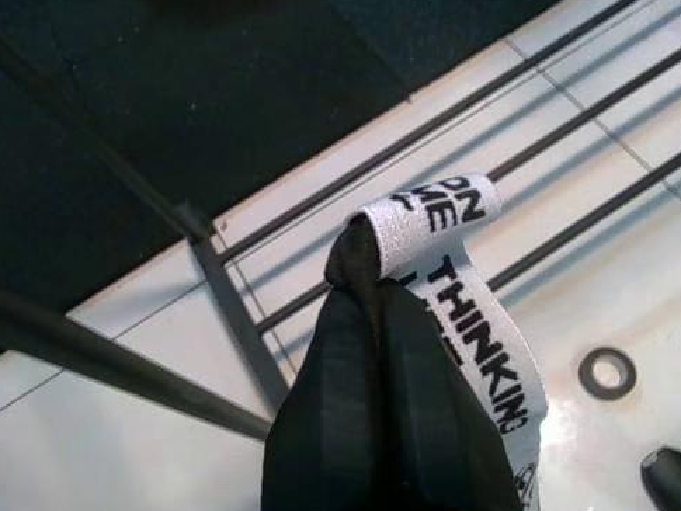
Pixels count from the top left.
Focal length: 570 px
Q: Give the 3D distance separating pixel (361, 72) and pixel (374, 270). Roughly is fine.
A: About 84 centimeters
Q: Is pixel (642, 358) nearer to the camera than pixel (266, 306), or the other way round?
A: Pixel (642, 358)
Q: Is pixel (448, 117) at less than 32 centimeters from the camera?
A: No
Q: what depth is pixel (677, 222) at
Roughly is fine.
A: About 71 centimeters
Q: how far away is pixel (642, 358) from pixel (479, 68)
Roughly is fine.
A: About 47 centimeters
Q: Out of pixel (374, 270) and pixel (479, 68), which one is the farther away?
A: Pixel (479, 68)
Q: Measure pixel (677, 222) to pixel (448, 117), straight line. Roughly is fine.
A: About 31 centimeters
